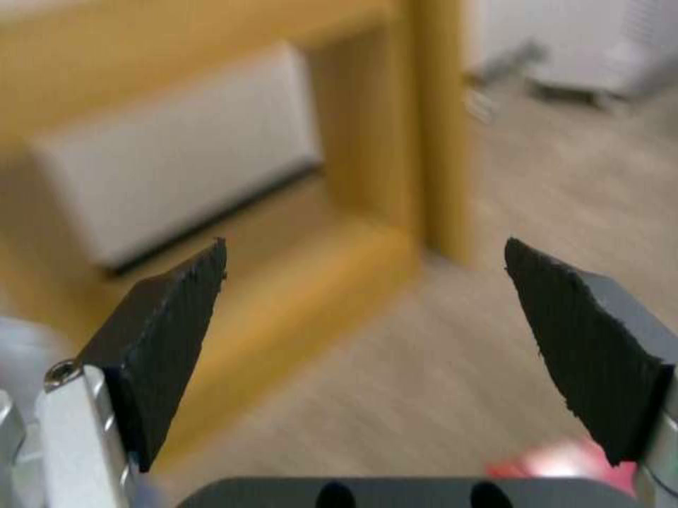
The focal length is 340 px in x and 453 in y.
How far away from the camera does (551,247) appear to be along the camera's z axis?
29.98 inches

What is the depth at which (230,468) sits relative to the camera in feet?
1.85

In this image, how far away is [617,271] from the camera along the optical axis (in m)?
0.67

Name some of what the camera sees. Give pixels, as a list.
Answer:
- wrapper [558,458]

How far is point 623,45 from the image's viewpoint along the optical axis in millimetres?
1022
